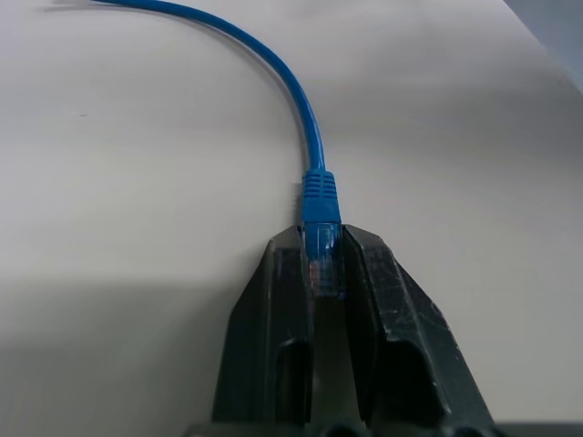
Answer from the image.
Query: Point (385, 326) is how far from the camera, in centimetres? Just the number.
Result: 6.2
Query: Point (320, 195) or point (349, 284), which one's closer?
Result: point (349, 284)
Query: Please compare point (279, 94) and point (327, 178) and say which is nearer to the camera.
Result: point (327, 178)
